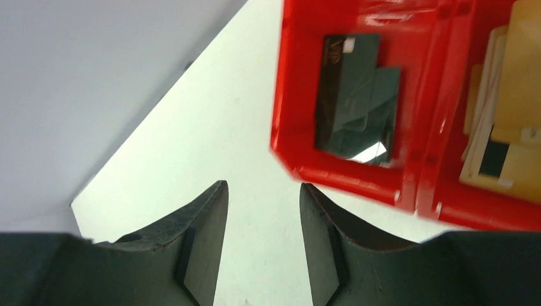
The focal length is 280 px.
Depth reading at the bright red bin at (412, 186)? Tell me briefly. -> Somewhere near 0.212 meters.
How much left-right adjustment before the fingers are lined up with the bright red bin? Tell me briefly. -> That's 0.114 meters right.
